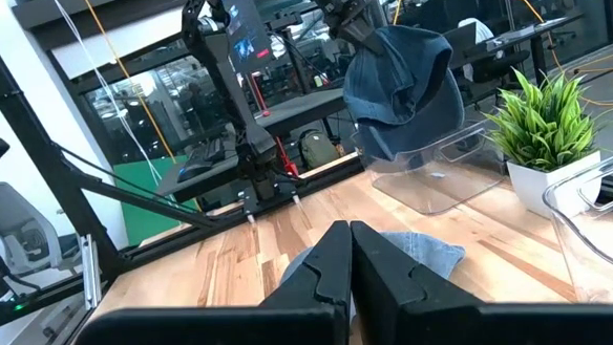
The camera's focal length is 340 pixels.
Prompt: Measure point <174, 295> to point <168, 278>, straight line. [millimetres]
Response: 85

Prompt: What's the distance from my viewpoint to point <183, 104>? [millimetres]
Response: 3589

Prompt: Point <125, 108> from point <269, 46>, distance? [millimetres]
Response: 2892

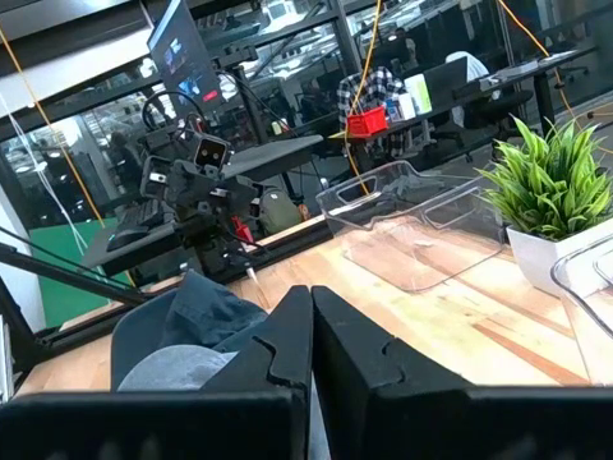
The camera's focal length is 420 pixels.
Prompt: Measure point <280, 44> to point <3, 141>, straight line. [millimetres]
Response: 2345

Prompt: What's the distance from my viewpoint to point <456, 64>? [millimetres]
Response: 2471

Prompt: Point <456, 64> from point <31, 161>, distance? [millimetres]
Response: 3181

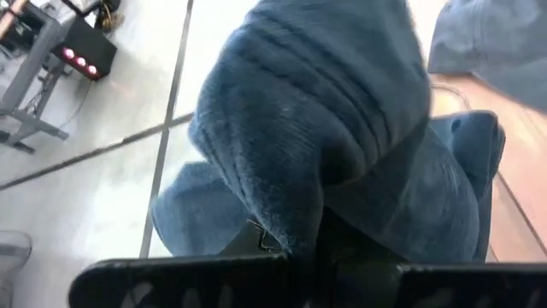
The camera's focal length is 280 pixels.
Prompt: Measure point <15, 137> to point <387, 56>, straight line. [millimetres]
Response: 3761

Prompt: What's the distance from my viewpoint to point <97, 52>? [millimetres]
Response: 3074

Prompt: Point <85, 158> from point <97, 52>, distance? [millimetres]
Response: 1377

